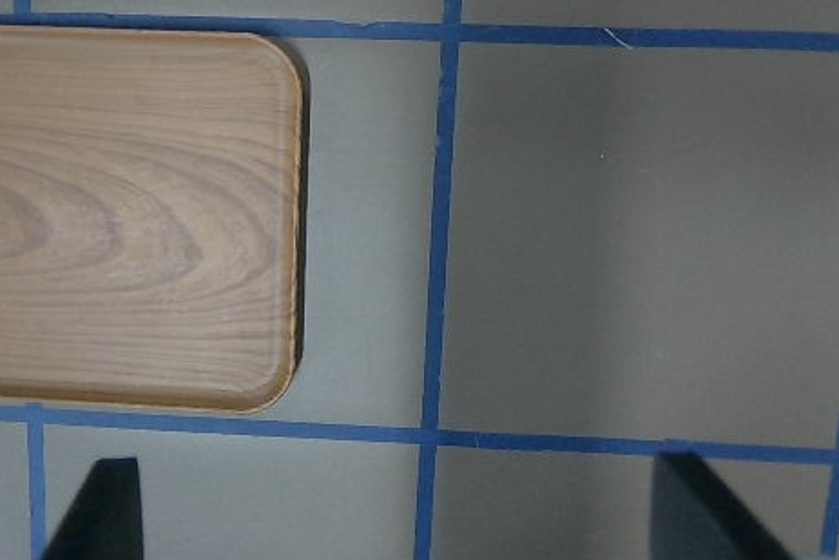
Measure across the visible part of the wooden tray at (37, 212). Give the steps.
Physical size ≈ 22.3 cm
Opposite edges: (28, 396), (40, 27)
Size in the image = √((40 − 28)² + (396 − 27)²) = 369 px
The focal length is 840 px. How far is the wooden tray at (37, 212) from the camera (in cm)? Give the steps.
Depth = focal length × physical size / size in the image = 840 × 22.3 / 369 = 50.8 cm
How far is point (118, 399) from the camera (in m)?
0.51
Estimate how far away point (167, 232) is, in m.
0.49
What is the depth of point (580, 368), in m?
0.49
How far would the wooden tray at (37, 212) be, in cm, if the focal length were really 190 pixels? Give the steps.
Depth = focal length × physical size / size in the image = 190 × 22.3 / 369 = 11.5 cm
